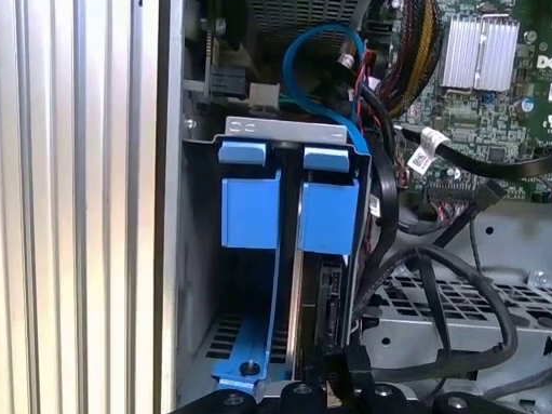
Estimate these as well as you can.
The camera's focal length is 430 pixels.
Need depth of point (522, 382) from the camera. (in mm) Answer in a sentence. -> I'd estimate 214 millimeters.
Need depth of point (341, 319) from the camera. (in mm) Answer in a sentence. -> I'd estimate 171 millimeters.
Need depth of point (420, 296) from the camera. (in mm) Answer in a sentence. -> I'd estimate 260 millimeters.
